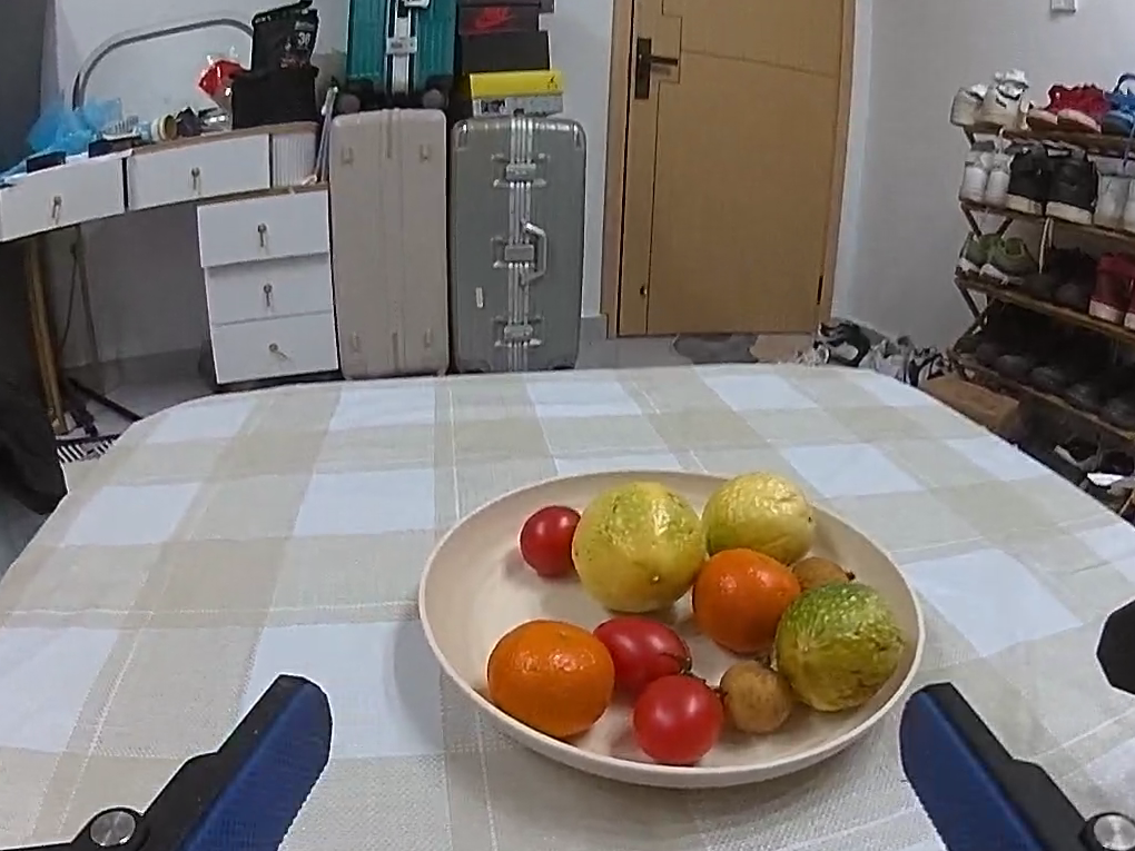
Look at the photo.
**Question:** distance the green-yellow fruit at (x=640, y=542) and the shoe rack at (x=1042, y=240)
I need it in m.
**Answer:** 2.182 meters

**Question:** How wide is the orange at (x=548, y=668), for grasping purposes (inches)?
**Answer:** 1.9 inches

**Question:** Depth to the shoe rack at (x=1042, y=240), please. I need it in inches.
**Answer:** 71.1 inches

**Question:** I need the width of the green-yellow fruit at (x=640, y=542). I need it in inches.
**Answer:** 2.5 inches

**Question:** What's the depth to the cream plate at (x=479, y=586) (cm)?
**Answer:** 35.6 centimeters

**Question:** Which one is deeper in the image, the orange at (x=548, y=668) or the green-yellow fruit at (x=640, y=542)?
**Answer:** The green-yellow fruit

